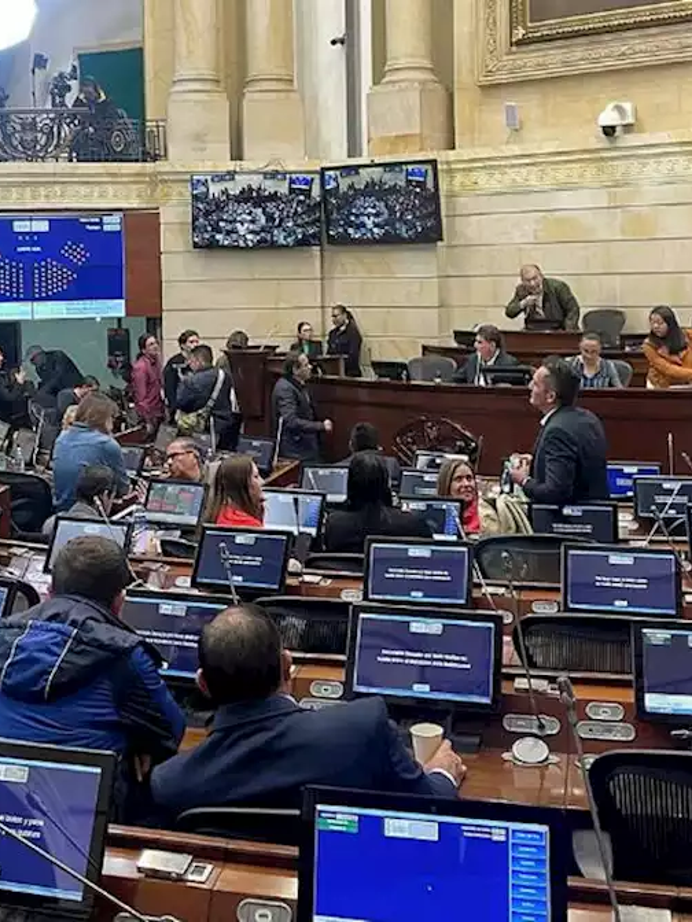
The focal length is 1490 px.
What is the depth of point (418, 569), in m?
5.332
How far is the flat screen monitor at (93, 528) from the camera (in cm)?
627.7
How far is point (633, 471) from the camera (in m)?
9.203
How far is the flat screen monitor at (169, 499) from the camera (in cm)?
767.2
